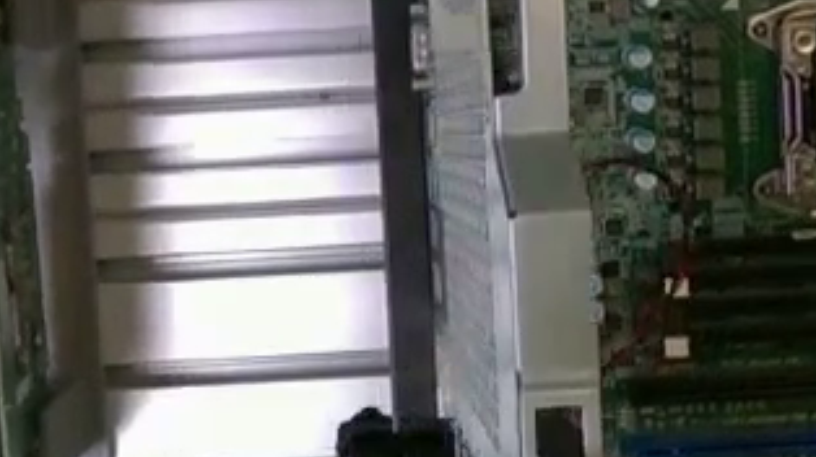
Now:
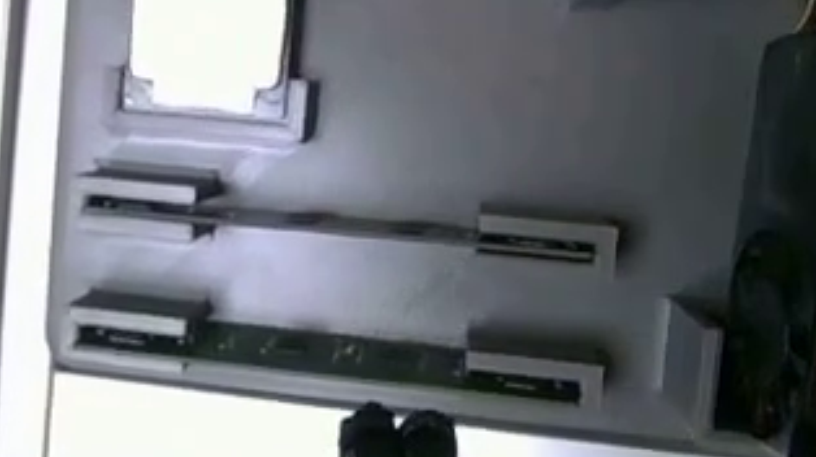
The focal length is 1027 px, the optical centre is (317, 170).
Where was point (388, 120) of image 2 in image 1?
out of view
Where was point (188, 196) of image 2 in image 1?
out of view
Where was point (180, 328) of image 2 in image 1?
out of view
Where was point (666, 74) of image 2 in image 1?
out of view
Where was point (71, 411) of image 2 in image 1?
out of view
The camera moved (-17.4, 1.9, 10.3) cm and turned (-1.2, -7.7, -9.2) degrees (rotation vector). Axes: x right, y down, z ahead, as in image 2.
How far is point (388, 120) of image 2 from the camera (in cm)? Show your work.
Same point in image 1: out of view, so can't triangulate
Estimated depth ≈ 28.7 cm
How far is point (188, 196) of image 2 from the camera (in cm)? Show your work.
Same point in image 1: out of view, so can't triangulate
Estimated depth ≈ 27.2 cm
